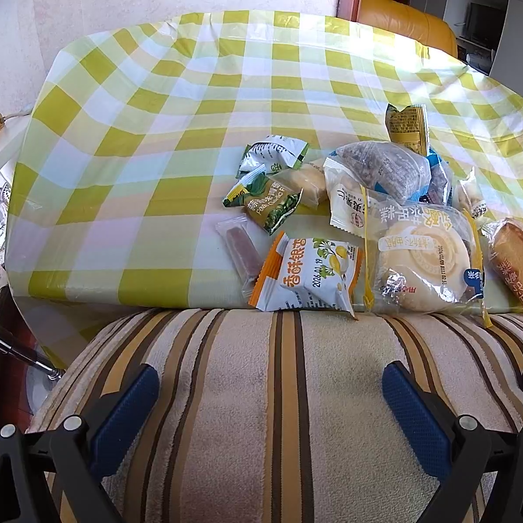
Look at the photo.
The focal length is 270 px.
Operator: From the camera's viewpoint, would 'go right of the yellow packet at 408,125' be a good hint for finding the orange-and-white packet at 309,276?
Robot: no
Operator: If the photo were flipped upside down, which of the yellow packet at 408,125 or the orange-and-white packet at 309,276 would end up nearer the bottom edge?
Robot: the yellow packet
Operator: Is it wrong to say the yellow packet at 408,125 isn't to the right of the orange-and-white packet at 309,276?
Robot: yes
